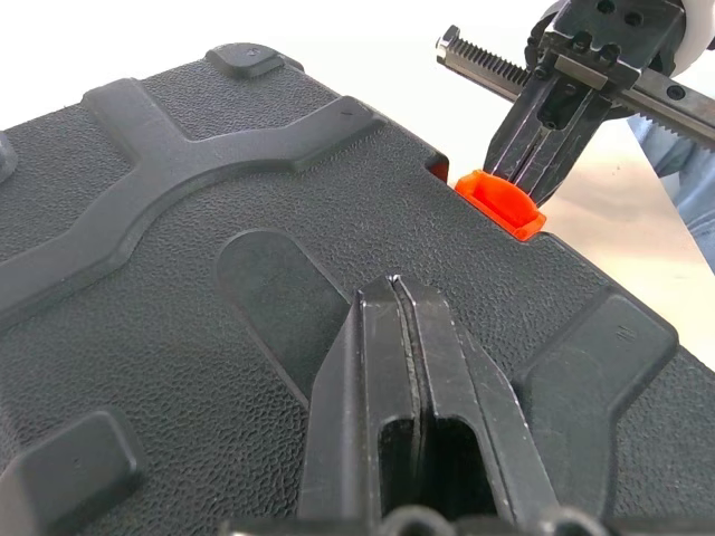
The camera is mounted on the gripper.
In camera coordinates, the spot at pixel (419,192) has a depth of 5.1 inches.
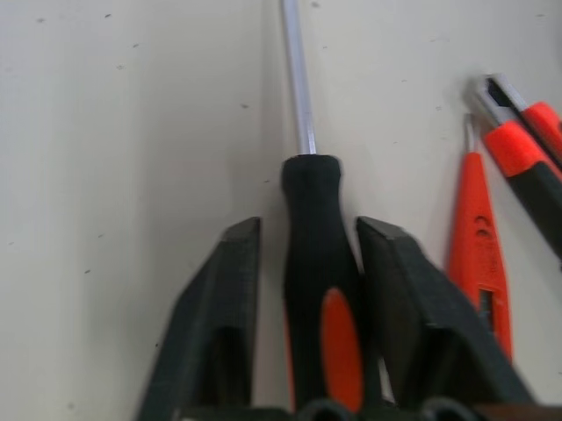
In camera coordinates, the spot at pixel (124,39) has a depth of 4.5 inches.
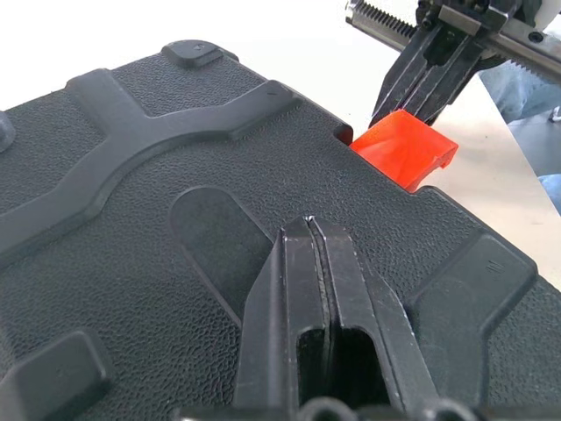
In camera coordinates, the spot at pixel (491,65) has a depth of 6.4 inches.
